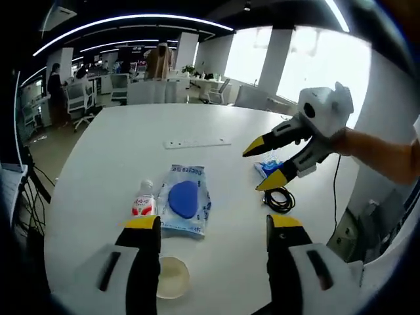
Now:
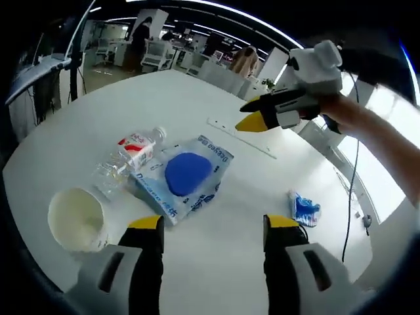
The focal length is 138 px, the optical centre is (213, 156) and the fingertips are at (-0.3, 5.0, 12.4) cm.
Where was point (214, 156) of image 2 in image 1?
[191, 175]
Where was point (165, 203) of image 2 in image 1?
[189, 228]
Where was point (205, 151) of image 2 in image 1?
[183, 176]
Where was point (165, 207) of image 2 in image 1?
[191, 230]
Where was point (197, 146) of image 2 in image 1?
[176, 175]
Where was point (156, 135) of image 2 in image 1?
[147, 188]
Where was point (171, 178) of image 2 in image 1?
[179, 210]
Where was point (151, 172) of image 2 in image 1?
[165, 215]
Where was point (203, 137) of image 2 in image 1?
[174, 166]
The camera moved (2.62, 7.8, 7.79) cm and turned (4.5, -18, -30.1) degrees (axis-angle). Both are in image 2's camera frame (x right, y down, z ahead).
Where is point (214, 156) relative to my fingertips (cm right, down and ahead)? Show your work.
Same point in image 1: (191, 175)
Lens distortion: small
Without the rotation = (191, 175) rotated by (-4.5, 18, 30.1) degrees = (223, 183)
Parallax in y = 183 - 156 = 27 px
Pixels from centre = 183 - 156 = 27 px
Depth = (focal length · move down - pixels from centre · move ahead) / parallax = (138 · 7.8 - 27 · 7.79) / 27 = (1076.4 - 210.33) / 27 = 866.07 / 27 = 32.1 cm
Right of the camera ≈ 0.1 cm
Down from the camera ≈ 0.1 cm
From the fingertips = (right, down, depth) - fingertips = (0.1, 0.1, 32.1) - (-0.3, 5.0, 12.4) = (0.4, -4.9, 19.7) cm
Would the fingertips close on that exact spot? no
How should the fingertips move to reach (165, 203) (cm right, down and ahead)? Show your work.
Same point in image 1: (189, 228)
Lens distortion: too large to triangulate
Estimated depth ≈ 19.7 cm
Right of the camera ≈ -7.5 cm
Down from the camera ≈ 7.4 cm
From the fingertips = (right, down, depth) - fingertips = (-7.5, 7.4, 19.7) - (-0.3, 5.0, 12.4) = (-7.2, 2.4, 7.3) cm
Would the fingertips close on that exact spot? no
